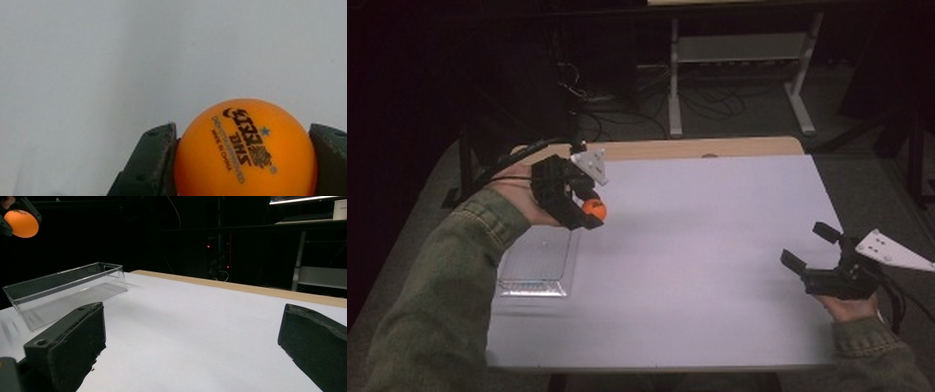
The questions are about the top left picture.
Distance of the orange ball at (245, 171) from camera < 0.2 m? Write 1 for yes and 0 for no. 1
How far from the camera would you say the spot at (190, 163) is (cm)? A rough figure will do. 7
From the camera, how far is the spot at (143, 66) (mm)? 344
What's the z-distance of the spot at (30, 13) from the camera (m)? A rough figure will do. 0.39
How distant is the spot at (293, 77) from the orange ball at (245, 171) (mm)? 252
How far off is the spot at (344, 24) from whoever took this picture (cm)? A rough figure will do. 29
